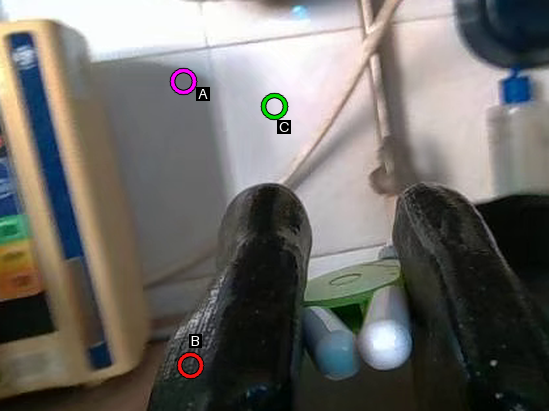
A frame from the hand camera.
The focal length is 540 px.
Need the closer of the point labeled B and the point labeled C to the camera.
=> the point labeled B
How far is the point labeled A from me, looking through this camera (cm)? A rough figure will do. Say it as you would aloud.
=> fifty-five centimetres
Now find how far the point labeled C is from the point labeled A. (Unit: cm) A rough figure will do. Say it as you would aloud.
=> ten centimetres
